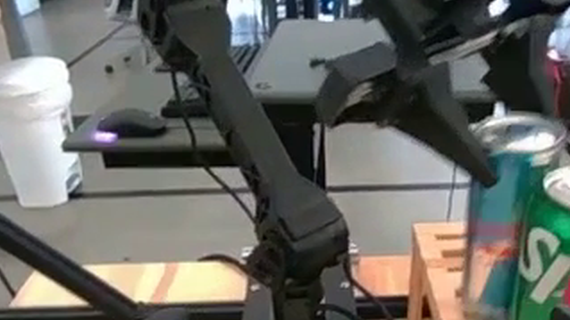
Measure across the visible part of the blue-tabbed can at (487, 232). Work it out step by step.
Physical size ≈ 13.5 cm
Edge pixels: (464, 306), (524, 116)
Size in pixels = √((524 − 464)² + (306 − 116)²) = 199 px
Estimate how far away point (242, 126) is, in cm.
56.3
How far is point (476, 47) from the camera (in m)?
0.361
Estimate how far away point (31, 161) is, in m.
2.538
